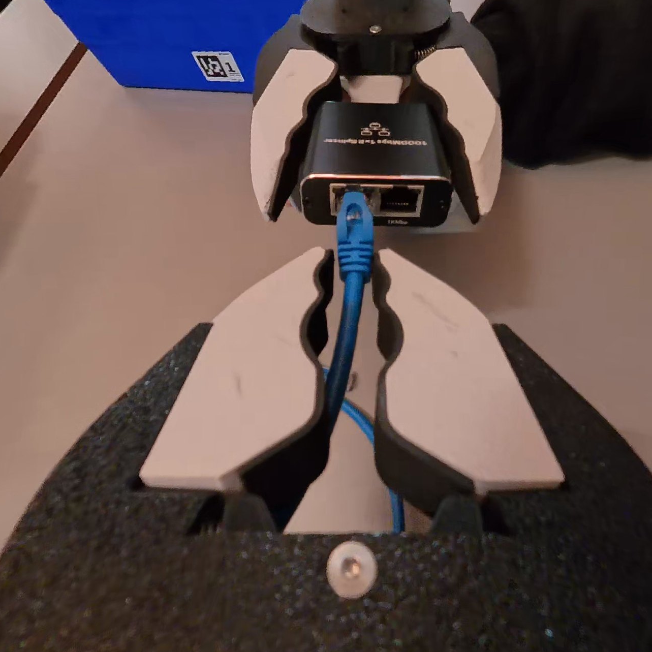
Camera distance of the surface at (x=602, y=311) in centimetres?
24.0 centimetres
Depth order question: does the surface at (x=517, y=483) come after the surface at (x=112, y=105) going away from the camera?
no
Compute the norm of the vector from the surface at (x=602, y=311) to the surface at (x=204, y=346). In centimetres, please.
24.8 centimetres
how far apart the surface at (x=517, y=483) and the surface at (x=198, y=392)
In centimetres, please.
5.7 centimetres
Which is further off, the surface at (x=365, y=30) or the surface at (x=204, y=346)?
the surface at (x=365, y=30)
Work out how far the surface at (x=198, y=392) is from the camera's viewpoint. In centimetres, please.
8.0 centimetres
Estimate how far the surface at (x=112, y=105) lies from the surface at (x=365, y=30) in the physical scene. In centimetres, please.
34.6 centimetres
